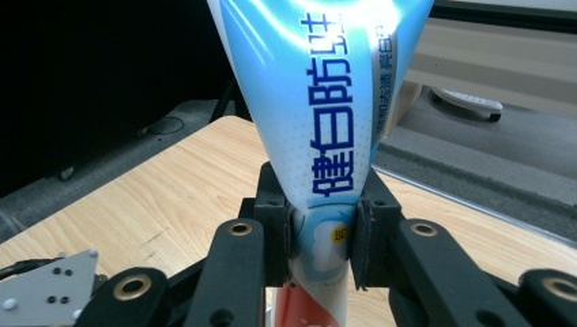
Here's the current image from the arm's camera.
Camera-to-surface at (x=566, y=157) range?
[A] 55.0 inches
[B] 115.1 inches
[A] 55.0 inches
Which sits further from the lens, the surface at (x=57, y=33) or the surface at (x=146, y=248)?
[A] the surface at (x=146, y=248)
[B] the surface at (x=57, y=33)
[B] the surface at (x=57, y=33)
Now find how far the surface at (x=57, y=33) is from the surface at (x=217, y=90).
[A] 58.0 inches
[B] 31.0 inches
[B] 31.0 inches
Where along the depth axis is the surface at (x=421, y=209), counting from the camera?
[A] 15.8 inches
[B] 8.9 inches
[A] 15.8 inches
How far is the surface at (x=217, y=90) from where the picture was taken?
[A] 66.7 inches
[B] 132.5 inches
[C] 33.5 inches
[A] 66.7 inches
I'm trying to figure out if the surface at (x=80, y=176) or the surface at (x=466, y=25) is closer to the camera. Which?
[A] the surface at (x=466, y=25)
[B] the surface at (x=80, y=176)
[A] the surface at (x=466, y=25)
